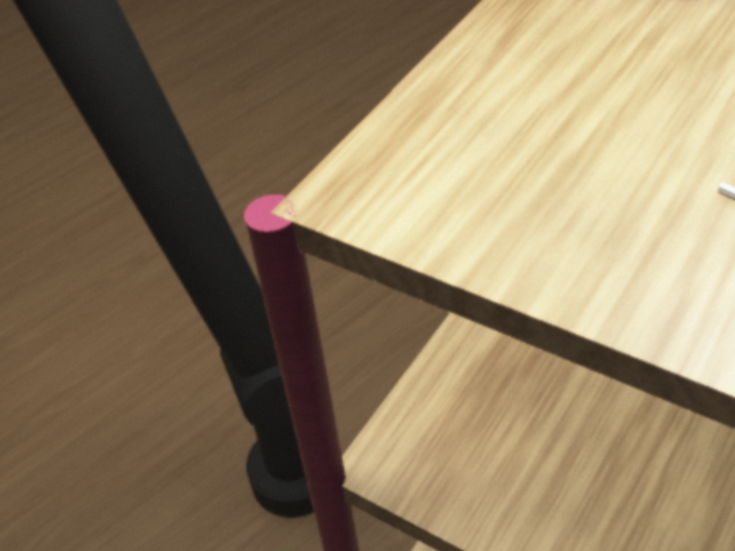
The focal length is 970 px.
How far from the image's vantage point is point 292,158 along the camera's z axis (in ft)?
3.83

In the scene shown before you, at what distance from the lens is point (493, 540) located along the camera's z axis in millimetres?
341

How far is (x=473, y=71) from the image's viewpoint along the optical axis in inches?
12.07

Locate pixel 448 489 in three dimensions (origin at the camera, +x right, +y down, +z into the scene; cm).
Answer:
(3.0, 7.9, 35.7)

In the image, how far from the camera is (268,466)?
0.81 meters

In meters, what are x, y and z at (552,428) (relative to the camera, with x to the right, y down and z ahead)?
(0.071, 0.059, 0.371)

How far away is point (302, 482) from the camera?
808 mm

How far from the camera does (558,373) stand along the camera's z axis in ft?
1.28

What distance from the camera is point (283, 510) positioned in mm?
814

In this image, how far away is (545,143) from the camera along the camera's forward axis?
0.28 meters

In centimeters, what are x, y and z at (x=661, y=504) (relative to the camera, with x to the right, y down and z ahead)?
(10.5, 8.2, 34.6)

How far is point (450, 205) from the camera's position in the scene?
26.4 cm
